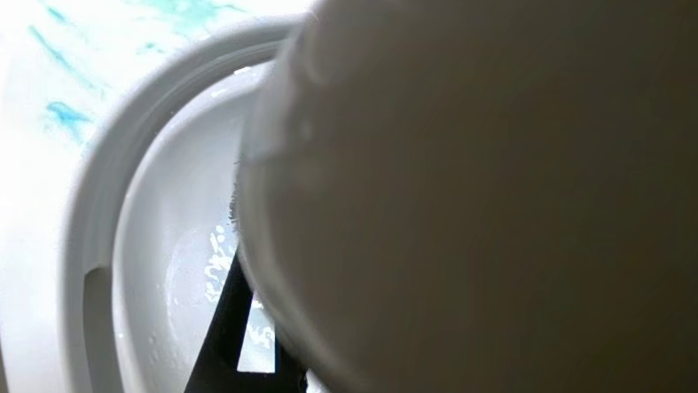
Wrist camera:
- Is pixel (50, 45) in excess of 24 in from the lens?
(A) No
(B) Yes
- (A)
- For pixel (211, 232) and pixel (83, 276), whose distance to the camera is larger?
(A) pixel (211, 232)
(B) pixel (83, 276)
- (A)
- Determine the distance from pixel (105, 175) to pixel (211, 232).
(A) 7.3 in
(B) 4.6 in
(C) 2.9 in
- (B)
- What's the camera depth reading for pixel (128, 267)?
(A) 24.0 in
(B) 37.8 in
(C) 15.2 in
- (C)
